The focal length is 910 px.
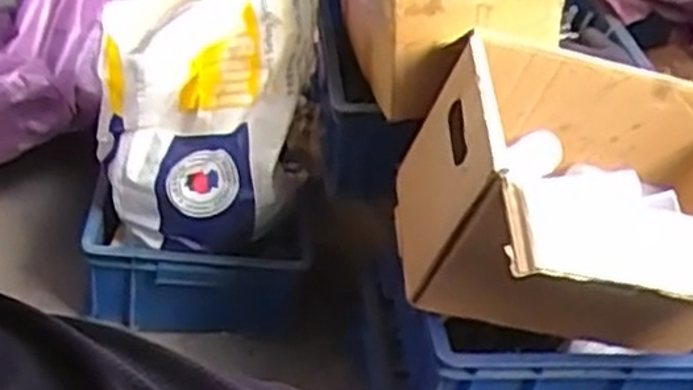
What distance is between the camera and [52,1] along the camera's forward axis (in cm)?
126.0

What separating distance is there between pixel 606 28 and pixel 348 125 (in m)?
0.40

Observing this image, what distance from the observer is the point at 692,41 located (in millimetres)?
1239

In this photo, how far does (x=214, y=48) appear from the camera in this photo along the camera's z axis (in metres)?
1.01

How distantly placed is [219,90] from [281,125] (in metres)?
0.09

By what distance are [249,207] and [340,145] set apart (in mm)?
138

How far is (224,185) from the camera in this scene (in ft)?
3.62

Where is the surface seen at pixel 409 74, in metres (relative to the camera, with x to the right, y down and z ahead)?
(0.067, -0.130, 0.993)

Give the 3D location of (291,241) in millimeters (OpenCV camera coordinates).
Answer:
(-70, 59, 1159)

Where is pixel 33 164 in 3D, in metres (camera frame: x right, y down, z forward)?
(-0.485, -0.048, 1.382)

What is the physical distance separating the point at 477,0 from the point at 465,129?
169 millimetres

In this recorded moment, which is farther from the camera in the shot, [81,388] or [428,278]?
[428,278]

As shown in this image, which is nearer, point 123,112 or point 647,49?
point 123,112

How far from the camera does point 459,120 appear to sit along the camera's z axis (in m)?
0.89

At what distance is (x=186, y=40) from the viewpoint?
1.06m

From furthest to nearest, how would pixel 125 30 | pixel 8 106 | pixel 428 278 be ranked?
pixel 8 106, pixel 125 30, pixel 428 278

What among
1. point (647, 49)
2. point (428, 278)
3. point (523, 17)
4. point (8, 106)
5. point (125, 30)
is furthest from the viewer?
point (647, 49)

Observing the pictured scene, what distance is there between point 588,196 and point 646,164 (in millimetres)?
93

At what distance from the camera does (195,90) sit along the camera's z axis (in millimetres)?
1073

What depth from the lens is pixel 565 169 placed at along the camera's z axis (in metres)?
1.02

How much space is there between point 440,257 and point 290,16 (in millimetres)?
388

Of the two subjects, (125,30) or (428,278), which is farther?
(125,30)

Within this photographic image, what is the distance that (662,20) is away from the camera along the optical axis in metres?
1.24
